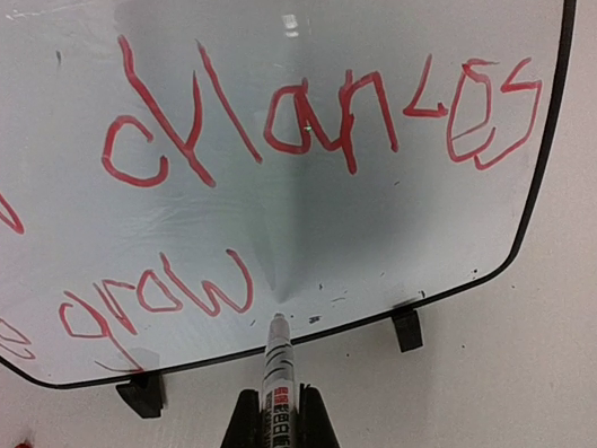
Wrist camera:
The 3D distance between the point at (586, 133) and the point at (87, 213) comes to 0.340 metres.
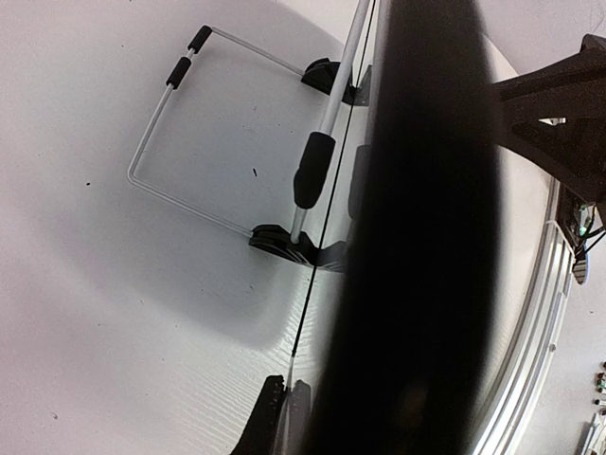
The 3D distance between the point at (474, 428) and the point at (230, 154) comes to 0.367 metres.
